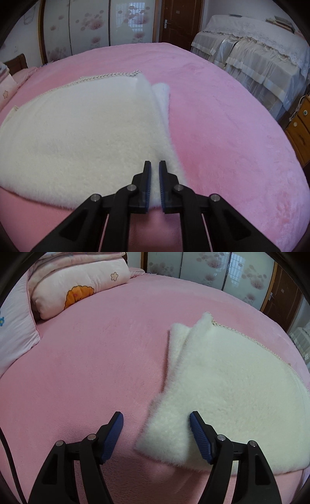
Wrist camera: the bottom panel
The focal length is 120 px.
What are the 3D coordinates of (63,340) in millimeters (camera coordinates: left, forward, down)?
(195, 190, -94)

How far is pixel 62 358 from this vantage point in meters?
0.159

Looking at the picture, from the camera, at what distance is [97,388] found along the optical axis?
130 mm

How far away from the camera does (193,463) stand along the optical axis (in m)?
0.085

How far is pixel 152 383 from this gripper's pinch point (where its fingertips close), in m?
0.035

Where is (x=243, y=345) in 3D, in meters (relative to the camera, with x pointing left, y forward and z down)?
(-0.183, 0.186, -0.077)

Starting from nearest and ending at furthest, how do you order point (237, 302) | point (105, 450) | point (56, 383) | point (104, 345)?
point (105, 450), point (56, 383), point (104, 345), point (237, 302)

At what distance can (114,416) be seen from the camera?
0.097m

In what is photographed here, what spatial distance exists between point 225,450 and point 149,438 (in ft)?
0.211

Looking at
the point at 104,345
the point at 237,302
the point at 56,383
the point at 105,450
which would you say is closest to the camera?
the point at 105,450

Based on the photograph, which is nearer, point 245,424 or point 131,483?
point 131,483

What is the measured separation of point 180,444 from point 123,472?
57 millimetres

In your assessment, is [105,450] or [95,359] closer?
[105,450]

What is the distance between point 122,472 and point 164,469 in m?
0.038

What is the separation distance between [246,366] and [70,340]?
332mm

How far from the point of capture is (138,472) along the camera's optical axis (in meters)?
0.082

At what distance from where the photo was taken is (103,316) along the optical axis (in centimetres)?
24.2

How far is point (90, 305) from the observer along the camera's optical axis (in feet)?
1.017

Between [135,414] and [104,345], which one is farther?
[104,345]

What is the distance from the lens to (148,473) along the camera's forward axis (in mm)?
82

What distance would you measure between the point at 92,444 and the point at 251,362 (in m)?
0.248

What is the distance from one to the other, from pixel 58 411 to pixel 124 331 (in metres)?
0.169

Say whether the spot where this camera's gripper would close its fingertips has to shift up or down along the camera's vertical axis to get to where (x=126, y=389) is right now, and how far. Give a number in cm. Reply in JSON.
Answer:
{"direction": "up", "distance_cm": 2.9}

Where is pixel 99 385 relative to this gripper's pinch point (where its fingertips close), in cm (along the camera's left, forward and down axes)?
(6.5, 0.2, -3.3)

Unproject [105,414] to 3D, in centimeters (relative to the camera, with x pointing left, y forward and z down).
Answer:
(5.0, 11.2, 3.2)

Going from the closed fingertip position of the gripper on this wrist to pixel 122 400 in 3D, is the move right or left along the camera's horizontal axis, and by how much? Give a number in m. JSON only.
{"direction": "left", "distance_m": 0.033}

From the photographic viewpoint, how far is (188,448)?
92 millimetres
